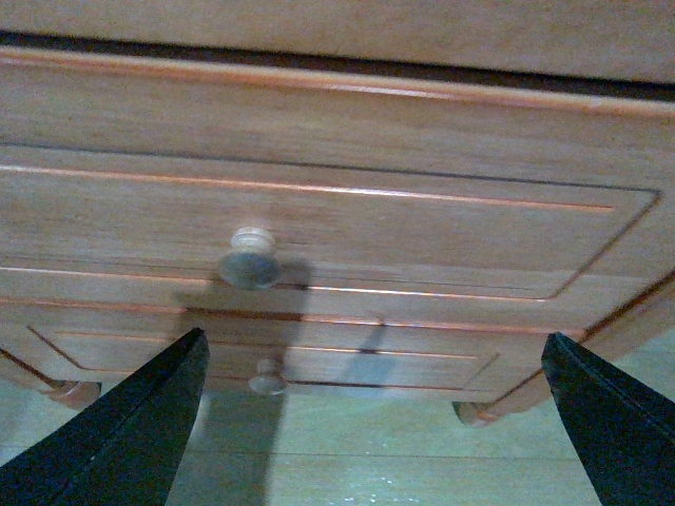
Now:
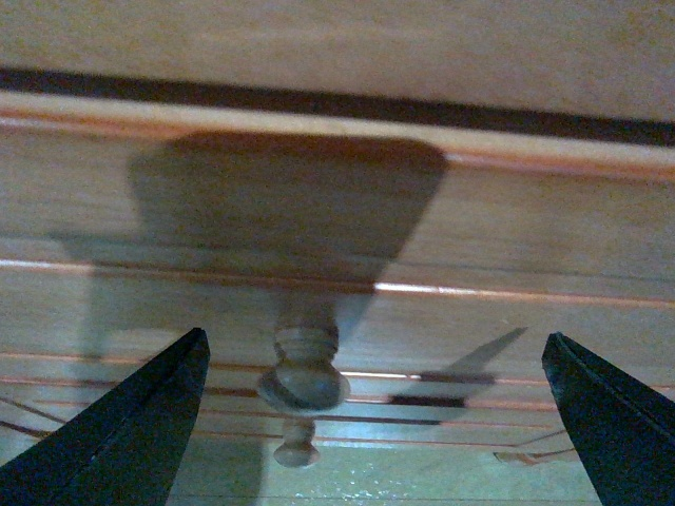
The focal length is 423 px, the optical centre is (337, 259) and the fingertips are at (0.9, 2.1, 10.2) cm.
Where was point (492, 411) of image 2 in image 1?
[414, 332]
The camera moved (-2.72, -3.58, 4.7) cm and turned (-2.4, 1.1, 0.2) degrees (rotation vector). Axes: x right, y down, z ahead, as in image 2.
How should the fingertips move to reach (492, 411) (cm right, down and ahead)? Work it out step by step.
In image 1: (414, 332)
Lens distortion: small
Without the rotation = (414, 332) rotated by (2.4, -1.1, -0.2) degrees = (405, 313)
Shift in y = 313 - 411 = -98 px
Pixels from centre = 313 - 259 = 54 px
Depth = (focal length × move down - pixels from centre × move ahead) / shift = (423 × (-3.58) - 54 × 4.7) / (-98) = (-1514.34 - 253.8) / (-98) = -1768.14 / (-98) = 18.0 cm
Right of the camera ≈ 6.7 cm
Down from the camera ≈ 6.6 cm
Offset = (right, down, depth) - fingertips = (6.7, 6.6, 18.0) - (0.9, 2.1, 10.2) = (5.8, 4.5, 7.8) cm
Between the fingers? no
